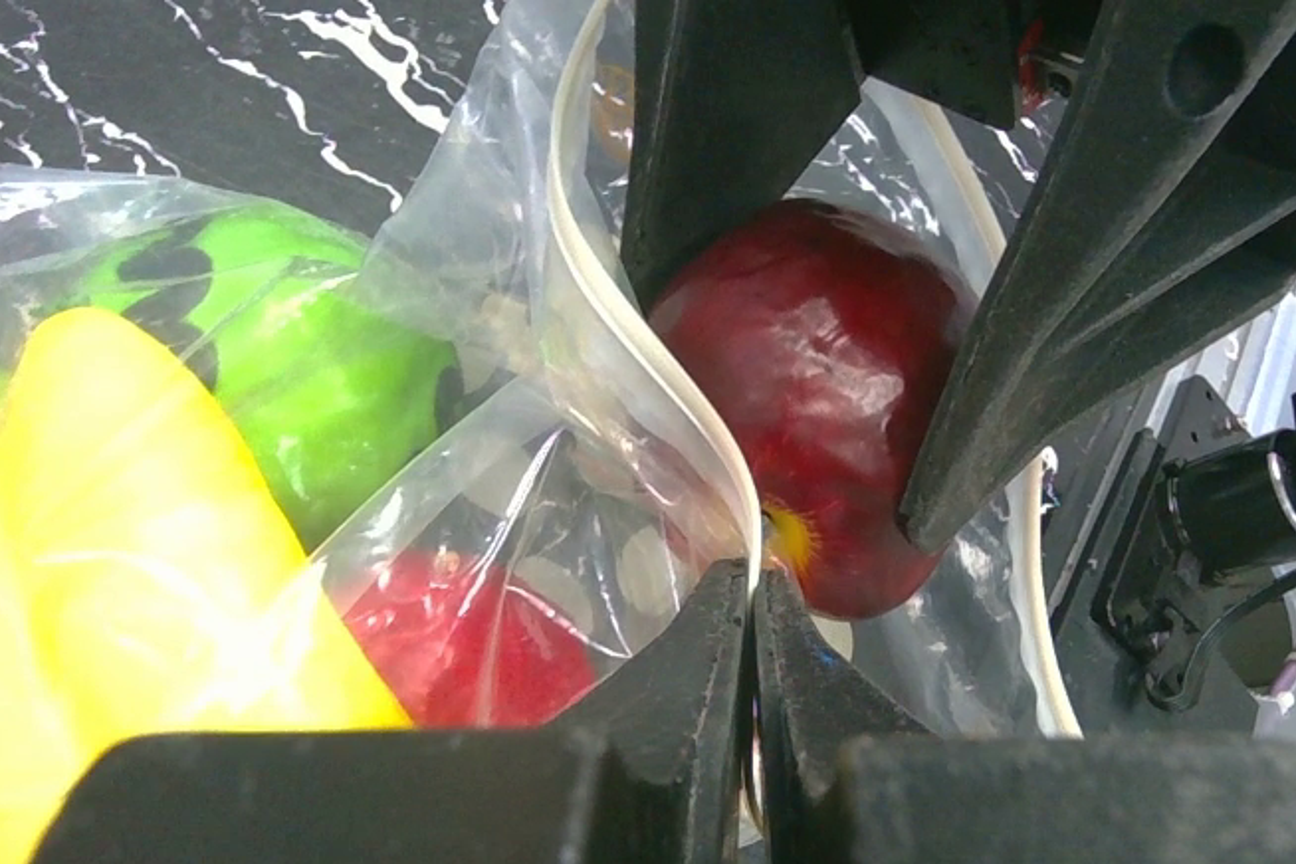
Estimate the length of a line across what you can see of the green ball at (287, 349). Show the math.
Physical size ≈ 6.4 cm
Opposite edges: (164, 229), (404, 463)
Size in pixels = √((404 - 164)² + (463 - 229)²) = 335 px
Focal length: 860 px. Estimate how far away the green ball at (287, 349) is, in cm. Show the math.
Distance from the camera = focal length × physical size / size in pixels = 860 × 6.4 / 335 = 16.4 cm
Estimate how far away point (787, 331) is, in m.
0.137
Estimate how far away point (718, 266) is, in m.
0.148
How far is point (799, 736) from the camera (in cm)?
7.6
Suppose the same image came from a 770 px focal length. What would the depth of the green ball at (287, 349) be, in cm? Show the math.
Distance from the camera = focal length × physical size / size in pixels = 770 × 6.4 / 335 = 14.7 cm
